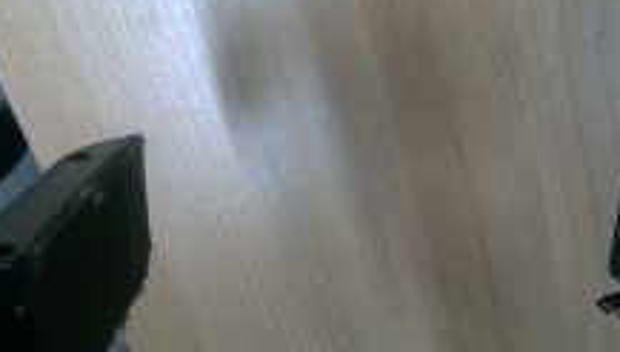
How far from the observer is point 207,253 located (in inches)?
5.78

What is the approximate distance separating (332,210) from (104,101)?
0.055 meters

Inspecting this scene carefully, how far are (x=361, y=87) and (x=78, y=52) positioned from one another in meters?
0.060

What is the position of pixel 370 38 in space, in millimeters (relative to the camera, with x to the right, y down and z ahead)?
(12, -27, 122)

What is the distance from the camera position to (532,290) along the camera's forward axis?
14.2 cm

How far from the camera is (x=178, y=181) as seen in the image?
140mm

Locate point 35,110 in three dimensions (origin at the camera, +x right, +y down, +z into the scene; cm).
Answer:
(-6.0, -1.5, 13.6)

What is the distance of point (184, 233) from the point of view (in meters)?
0.145

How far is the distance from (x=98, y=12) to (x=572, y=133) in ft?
0.328

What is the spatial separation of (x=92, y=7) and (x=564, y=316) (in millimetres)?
124

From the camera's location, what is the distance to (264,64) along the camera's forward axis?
12.6 centimetres

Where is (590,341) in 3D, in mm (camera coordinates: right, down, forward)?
(66, 39, 146)

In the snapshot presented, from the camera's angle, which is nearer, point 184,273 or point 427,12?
point 427,12

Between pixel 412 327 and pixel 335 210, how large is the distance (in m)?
0.036

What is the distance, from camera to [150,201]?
14.3cm

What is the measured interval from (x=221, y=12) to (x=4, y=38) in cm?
4.7

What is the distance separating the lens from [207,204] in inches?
5.56

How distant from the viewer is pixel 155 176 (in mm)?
140

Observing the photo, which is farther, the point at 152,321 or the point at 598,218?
the point at 152,321

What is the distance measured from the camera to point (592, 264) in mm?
138
